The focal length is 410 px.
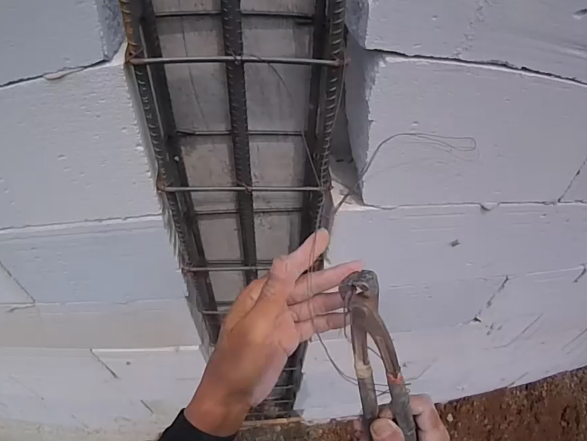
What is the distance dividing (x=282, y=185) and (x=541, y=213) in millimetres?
390

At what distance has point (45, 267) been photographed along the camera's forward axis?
0.495 meters

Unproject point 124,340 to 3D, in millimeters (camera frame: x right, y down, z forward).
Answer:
(-304, 214, 674)

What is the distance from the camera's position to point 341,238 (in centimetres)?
53.9

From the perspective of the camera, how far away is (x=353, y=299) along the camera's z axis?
0.307 m

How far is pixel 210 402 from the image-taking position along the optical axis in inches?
12.13

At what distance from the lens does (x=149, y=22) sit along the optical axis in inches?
14.05

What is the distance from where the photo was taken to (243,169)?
45.3cm

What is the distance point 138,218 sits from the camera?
0.456m

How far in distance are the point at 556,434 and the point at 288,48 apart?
5.476 feet

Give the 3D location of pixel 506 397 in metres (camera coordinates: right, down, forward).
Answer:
(0.847, 0.662, 1.341)

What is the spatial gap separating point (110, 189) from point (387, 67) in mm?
307

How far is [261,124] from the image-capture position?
508 mm

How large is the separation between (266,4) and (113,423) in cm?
132.6

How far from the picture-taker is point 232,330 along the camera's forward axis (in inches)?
12.19

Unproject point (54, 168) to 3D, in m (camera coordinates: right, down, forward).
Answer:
(-0.245, -0.059, 0.373)
